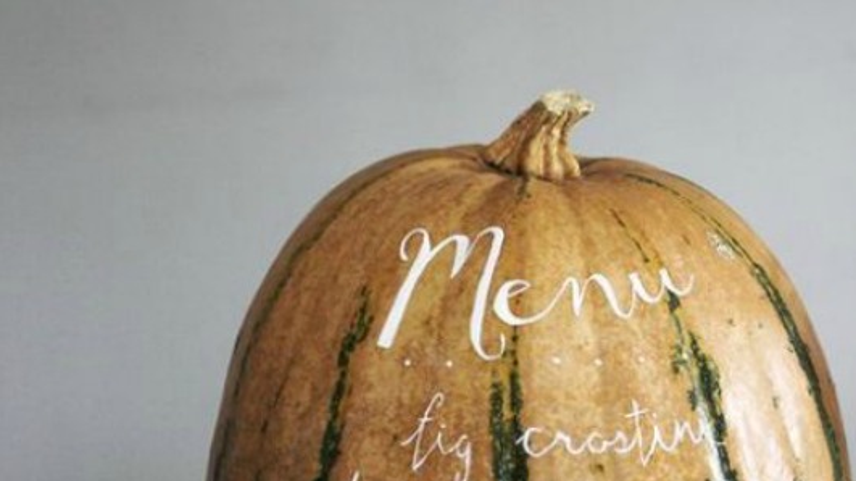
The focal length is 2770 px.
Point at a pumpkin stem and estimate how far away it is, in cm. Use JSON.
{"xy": [540, 139], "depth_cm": 106.4}
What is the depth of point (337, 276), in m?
1.04
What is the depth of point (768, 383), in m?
1.04
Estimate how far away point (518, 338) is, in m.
1.01
